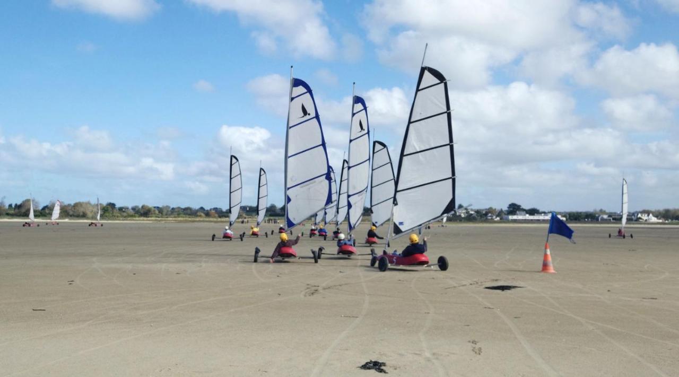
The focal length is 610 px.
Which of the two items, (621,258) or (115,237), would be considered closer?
(621,258)

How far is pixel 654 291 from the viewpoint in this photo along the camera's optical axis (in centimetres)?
1216

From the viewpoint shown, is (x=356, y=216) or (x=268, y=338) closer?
(x=268, y=338)

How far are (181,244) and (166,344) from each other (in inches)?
933

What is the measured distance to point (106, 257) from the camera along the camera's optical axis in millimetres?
20609

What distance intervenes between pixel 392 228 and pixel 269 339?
11071mm

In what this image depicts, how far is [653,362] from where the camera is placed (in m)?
6.39

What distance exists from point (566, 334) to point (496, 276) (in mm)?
7192

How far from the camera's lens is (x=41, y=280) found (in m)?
13.5

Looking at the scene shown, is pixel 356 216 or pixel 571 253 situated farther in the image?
pixel 356 216

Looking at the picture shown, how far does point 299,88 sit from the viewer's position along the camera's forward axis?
2194 centimetres

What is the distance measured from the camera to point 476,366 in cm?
629

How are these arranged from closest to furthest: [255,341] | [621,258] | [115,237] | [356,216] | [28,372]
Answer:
[28,372] → [255,341] → [621,258] → [356,216] → [115,237]

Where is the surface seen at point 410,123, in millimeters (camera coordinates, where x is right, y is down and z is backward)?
(2067, -1889, -17875)

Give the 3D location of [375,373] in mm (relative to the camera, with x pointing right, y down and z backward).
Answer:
(357, 1812, -6012)

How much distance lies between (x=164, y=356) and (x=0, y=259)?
15623 millimetres

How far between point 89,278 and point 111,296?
3.29m

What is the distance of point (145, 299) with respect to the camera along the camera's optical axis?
35.7 feet

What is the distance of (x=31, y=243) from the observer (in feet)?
97.0

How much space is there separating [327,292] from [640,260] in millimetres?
13564

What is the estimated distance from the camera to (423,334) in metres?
7.84

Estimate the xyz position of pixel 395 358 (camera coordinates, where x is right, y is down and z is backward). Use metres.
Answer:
(0.60, 1.83, -6.61)

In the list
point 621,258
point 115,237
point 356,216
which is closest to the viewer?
point 621,258
